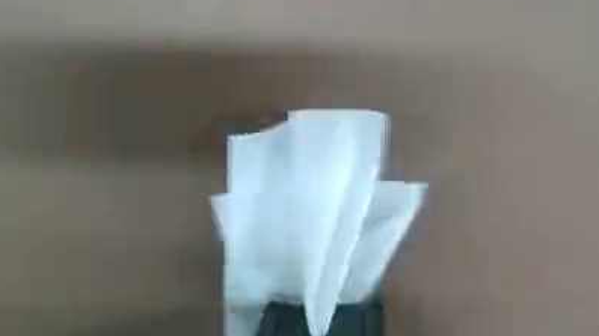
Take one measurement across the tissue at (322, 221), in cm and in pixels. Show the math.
Physical size ≈ 5.0 cm
Opposite edges: (311, 111), (332, 316)
Size in the image = sqrt((332 - 311)^2 + (316 - 111)^2) = 206 px
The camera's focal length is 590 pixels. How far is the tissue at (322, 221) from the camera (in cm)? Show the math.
Depth = focal length * physical size / size in the image = 590 * 5.0 / 206 = 14.3 cm
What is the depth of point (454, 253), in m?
0.178
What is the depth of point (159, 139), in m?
0.154
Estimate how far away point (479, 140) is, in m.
0.171
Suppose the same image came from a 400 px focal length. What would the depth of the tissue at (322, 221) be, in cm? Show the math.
Depth = focal length * physical size / size in the image = 400 * 5.0 / 206 = 9.7 cm
